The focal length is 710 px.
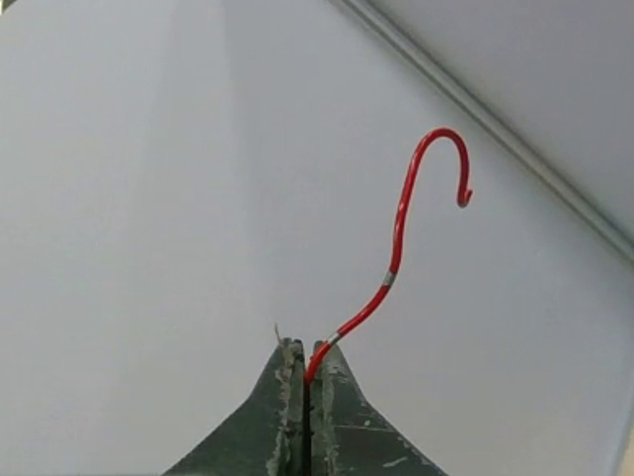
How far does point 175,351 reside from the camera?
73.0cm

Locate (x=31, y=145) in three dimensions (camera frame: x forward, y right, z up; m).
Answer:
(0.731, -0.296, 0.095)

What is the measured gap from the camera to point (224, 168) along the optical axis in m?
0.82

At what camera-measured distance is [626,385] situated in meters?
1.01

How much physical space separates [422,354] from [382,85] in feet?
1.22

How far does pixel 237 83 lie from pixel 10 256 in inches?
13.54

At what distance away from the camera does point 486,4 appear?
36.25 inches

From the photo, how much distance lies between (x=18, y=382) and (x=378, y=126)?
1.807 feet

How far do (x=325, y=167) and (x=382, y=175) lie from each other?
0.08m

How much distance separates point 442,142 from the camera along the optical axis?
1.00m

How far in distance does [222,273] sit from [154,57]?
268mm

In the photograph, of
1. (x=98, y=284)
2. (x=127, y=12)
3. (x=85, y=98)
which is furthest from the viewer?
(x=127, y=12)

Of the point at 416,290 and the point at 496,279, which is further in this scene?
the point at 496,279

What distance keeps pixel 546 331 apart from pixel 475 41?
1.344ft

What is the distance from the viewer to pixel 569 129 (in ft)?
3.26

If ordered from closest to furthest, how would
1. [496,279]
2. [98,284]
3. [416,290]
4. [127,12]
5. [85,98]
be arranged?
[98,284], [85,98], [127,12], [416,290], [496,279]

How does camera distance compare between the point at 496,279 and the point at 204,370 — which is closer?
the point at 204,370

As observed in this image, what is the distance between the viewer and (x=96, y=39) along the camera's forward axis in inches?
31.60

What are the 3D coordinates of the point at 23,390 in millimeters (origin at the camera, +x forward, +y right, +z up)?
(652, -277, -144)

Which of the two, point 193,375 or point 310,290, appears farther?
point 310,290

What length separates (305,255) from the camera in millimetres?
838

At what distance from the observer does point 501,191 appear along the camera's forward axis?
102.0 centimetres

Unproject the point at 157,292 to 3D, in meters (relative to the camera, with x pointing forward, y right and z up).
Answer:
(0.740, -0.169, -0.058)
